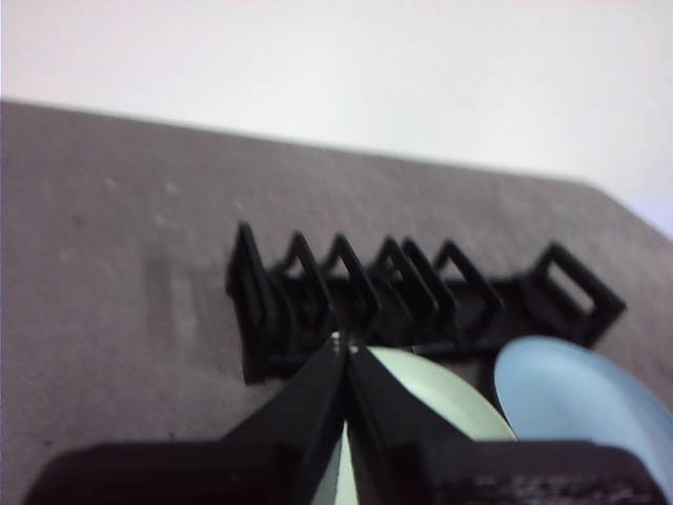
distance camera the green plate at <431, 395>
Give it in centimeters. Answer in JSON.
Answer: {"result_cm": 41.8}
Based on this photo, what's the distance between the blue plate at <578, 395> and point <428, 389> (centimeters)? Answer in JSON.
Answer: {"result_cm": 16.7}
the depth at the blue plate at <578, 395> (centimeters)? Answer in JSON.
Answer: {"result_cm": 47.3}
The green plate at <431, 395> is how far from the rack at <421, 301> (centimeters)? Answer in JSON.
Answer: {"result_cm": 8.2}
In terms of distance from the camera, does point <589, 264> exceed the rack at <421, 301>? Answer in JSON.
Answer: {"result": true}
